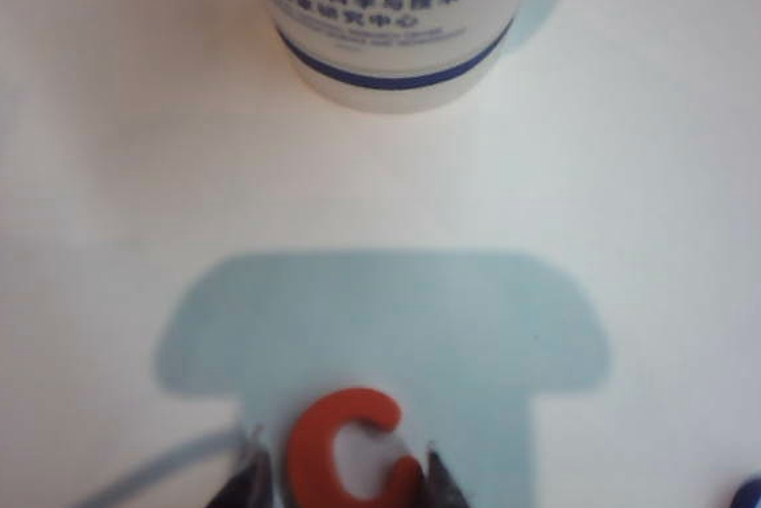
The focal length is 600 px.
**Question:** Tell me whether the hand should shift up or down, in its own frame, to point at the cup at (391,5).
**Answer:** Up.

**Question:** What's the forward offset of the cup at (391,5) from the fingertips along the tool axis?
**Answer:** About 3.8 cm.

